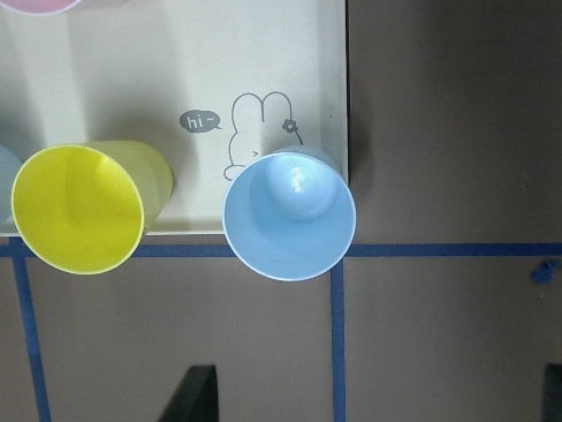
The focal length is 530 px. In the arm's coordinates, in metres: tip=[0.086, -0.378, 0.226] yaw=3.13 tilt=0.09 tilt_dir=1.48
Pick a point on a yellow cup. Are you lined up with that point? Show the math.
Yellow cup: pixel (85, 201)
Going straight down, the gripper lands at: (365, 196)
Error right in the picture ≈ -0.186 m
Error up in the picture ≈ 0.010 m
Picture right, in the arm's axes = (cos(yaw), sin(yaw)) = (cos(3.13), sin(3.13)) = (-1.000, 0.012)
Picture up, in the arm's axes = (-sin(yaw), cos(yaw)) = (-0.012, -1.000)
Move = error right · picture right + error up · picture up = -0.186 · (-1.000, 0.012) + 0.010 · (-0.012, -1.000) = (0.186, -0.012) m
Goal = tip + move = (0.086, -0.378) + (0.186, -0.012) = (0.272, -0.390) m
Length of the move = √(0.186² + (-0.012)²) = 0.186 m
Lined up (within 0.02 m)? 0.186 ≥ 0.02, so no
